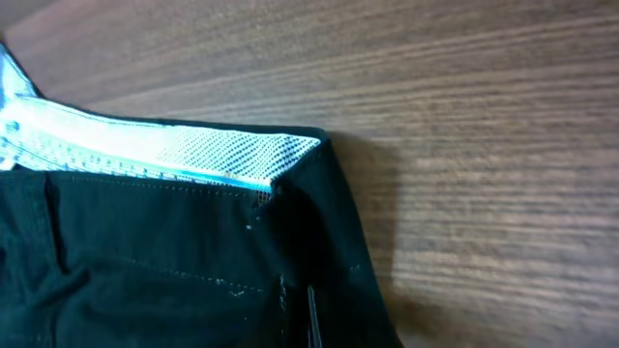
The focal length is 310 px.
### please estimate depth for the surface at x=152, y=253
0.138 meters

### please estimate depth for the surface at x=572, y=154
0.077 meters

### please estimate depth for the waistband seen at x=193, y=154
0.133 meters

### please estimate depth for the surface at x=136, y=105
0.165 meters

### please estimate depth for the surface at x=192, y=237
0.128 meters

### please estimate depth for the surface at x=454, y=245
0.085 meters

